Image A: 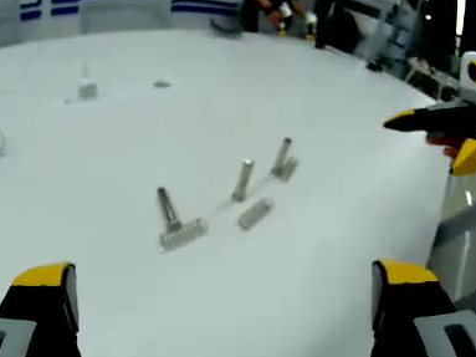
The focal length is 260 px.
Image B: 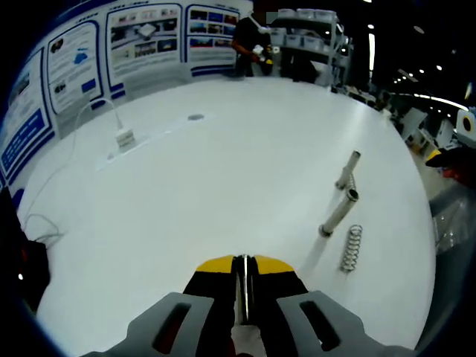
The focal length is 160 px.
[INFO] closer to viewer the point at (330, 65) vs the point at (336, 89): the point at (336, 89)
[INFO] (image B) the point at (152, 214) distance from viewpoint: 150 mm
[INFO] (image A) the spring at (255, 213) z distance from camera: 307 mm
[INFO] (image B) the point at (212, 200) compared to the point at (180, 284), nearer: the point at (180, 284)
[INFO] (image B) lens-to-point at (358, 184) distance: 196 mm
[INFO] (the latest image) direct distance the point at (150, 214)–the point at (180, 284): 84 mm
